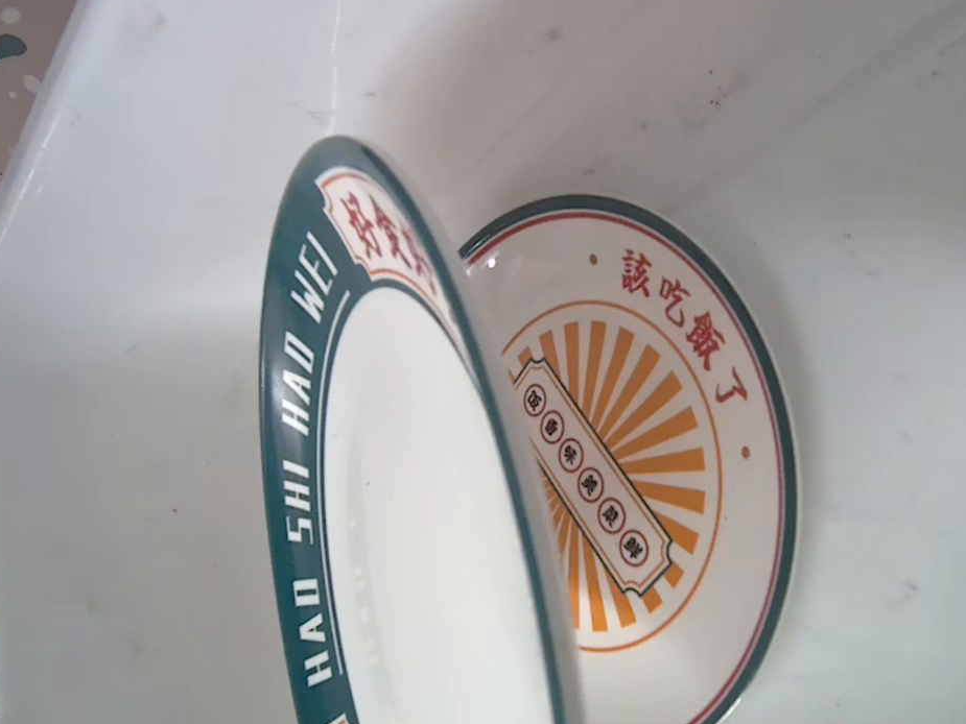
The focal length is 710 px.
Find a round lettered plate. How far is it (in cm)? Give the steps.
Position in the image: (645, 393)
Edge pixels: (588, 196), (724, 715)
Apparent size = √((724 - 588)² + (715 - 196)²) = 537 px
Actual size ≈ 15.9 cm
Distance from the camera = focal length × actual size / apparent size = 710 × 15.9 / 537 = 21.0 cm
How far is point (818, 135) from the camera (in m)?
0.19
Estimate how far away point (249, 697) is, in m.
0.24
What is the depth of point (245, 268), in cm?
24.1
